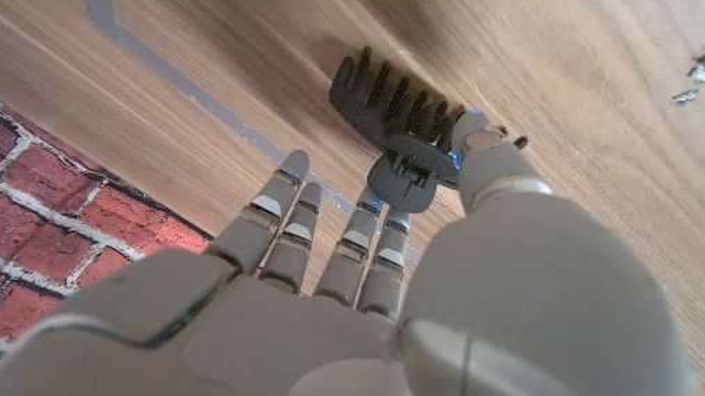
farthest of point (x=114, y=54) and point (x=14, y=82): Point (x=14, y=82)
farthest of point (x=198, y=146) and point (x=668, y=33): Point (x=198, y=146)
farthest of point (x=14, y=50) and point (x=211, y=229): Point (x=211, y=229)
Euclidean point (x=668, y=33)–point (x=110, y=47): 33.6 centimeters
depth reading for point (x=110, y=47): 24.6 centimeters
